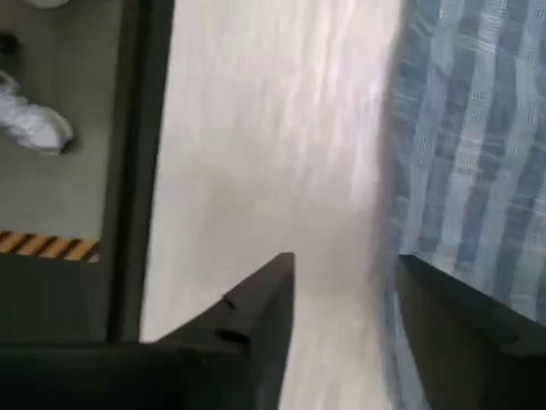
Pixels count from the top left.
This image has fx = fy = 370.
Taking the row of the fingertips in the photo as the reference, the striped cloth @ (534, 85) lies above it.
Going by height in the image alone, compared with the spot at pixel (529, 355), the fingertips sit higher.
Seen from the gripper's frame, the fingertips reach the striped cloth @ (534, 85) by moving 75 millimetres right, 50 millimetres up and 51 millimetres forward.
